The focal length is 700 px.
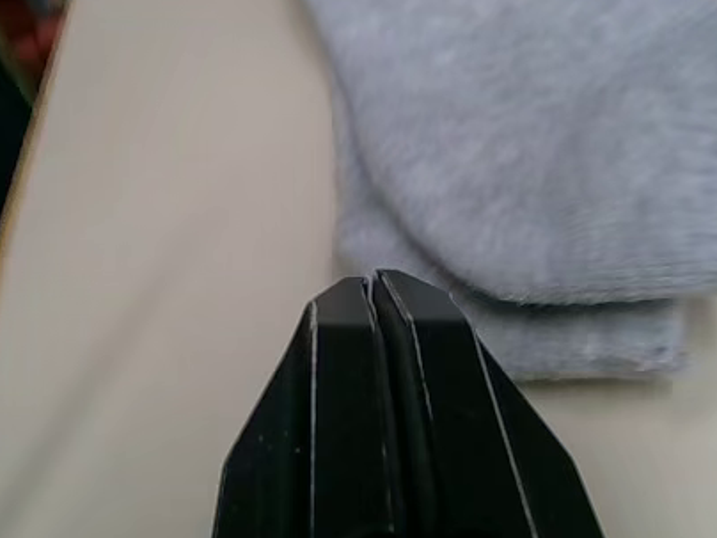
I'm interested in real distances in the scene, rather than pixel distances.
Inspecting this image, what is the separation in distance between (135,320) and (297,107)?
0.223 feet

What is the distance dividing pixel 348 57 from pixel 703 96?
8.2 centimetres

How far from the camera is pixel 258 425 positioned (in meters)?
0.069

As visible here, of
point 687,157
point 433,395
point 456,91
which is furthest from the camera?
point 456,91

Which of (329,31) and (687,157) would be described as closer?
(687,157)

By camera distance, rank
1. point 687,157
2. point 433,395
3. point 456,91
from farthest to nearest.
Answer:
point 456,91
point 687,157
point 433,395

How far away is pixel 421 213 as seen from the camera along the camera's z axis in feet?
0.417

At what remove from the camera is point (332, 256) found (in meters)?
0.140

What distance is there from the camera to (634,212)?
0.105 meters

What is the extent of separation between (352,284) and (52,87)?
14.4cm

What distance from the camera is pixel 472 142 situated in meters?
0.135

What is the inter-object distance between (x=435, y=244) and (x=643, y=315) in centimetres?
3.5

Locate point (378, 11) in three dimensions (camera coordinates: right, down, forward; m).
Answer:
(0.005, -0.063, 0.166)

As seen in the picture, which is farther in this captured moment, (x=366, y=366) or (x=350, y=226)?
(x=350, y=226)

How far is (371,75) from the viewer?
0.157 meters

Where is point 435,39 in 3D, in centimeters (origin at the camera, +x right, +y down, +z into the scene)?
(1.8, -5.3, 15.7)

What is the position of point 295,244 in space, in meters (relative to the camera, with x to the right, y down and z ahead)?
(-0.013, -0.005, 0.144)

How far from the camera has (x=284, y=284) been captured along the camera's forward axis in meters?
0.138

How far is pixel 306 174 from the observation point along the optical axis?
157 mm

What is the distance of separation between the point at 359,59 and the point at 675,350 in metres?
0.097

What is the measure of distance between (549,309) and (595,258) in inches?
0.46

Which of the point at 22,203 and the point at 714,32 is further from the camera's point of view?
the point at 22,203

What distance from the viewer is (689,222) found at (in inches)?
3.98
